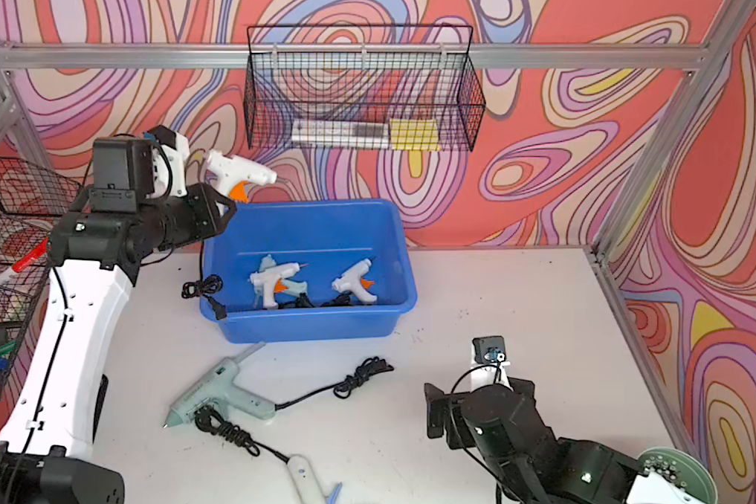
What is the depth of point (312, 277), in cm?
114.4
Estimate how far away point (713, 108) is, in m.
0.931
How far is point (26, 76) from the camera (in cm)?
94.8
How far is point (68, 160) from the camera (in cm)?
107.1
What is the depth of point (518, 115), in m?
1.021
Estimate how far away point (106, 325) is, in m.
0.508
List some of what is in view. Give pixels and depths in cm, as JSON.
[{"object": "clear box in basket", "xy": [347, 133], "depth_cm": 83.7}, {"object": "large mint glue gun", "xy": [221, 385], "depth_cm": 98.0}]
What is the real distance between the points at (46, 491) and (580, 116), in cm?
105.8
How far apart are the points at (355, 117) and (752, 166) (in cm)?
64.3
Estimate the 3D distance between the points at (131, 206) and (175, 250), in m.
0.108
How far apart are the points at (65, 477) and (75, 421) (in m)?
0.047
